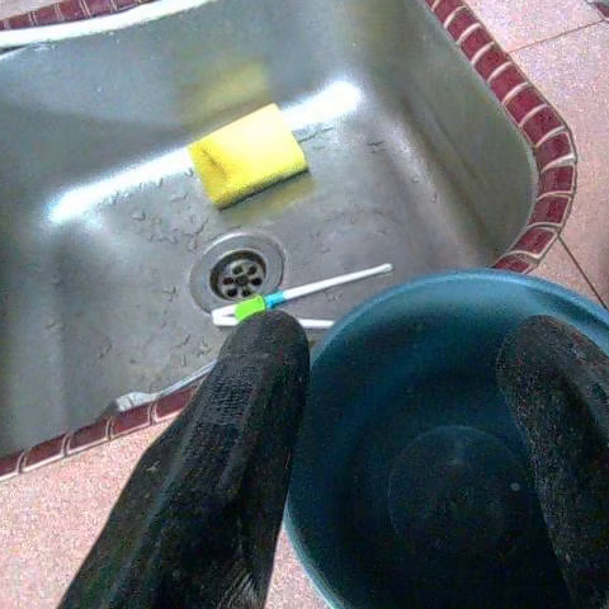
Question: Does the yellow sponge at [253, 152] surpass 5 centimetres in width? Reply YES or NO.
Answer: YES

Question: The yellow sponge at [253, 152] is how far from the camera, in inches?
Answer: It's roughly 18.1 inches from the lens.

